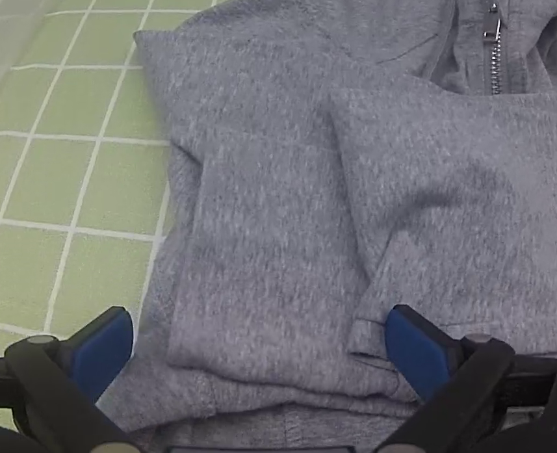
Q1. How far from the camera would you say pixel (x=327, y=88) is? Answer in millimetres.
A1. 215 mm

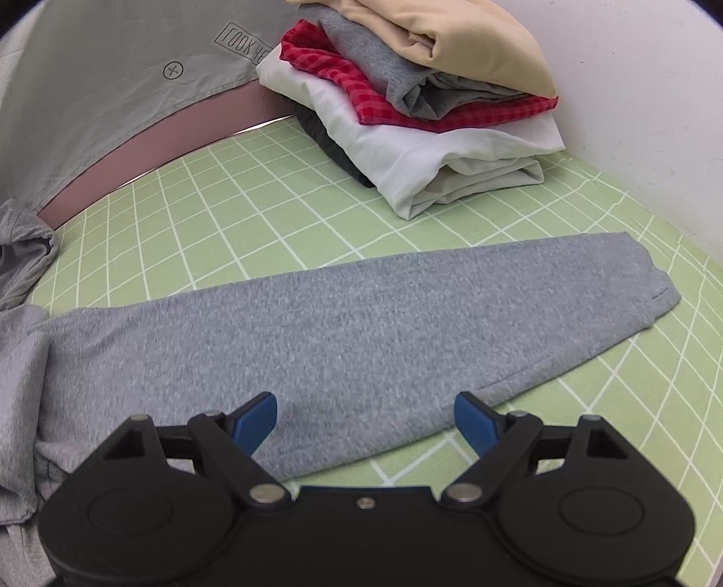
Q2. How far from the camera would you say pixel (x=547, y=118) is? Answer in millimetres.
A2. 300 mm

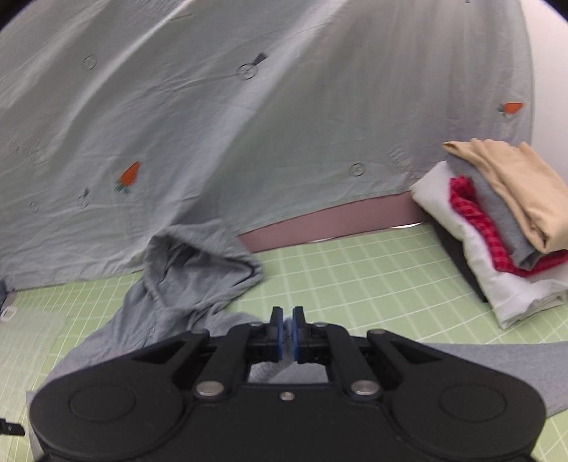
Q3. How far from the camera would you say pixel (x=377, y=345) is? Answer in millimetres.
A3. 78 mm

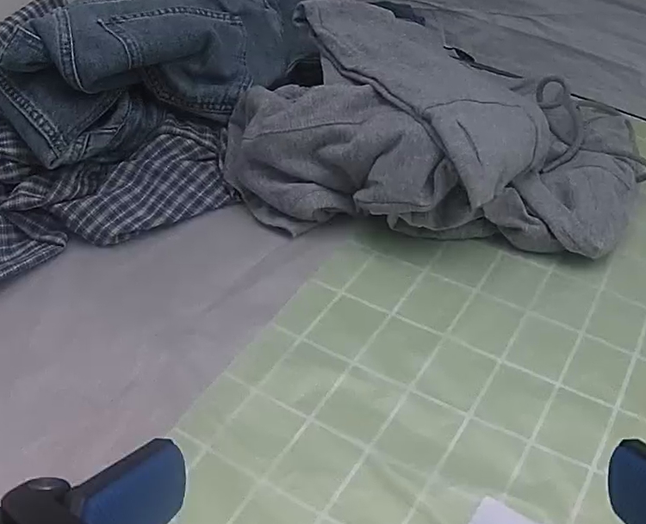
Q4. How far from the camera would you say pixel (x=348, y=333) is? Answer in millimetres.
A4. 405 mm

